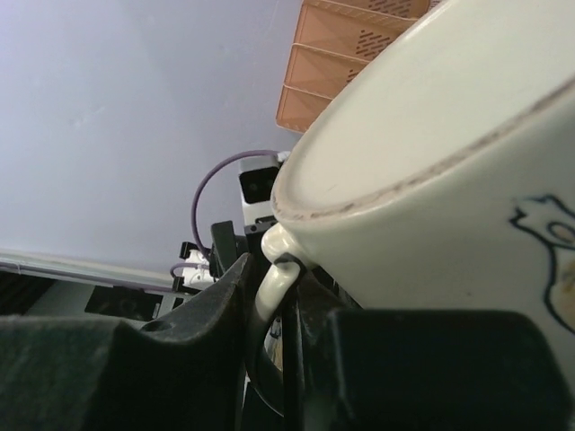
**camera to the surface at column 198, row 118 distance pls**
31.6 inches

**What distance separates the surface at column 387, row 39 from the camera?**
28.8 inches

**For this image, determine the depth of the surface at column 336, row 65.**
29.9 inches

**Does the surface at column 47, row 47 appear closer to the camera than the surface at column 109, row 214 in this picture?**
Yep

**Quick one: depth of the surface at column 101, row 118?**
31.2 inches

**Where along the depth axis is the surface at column 126, row 153, counting from the camera?**
32.5 inches

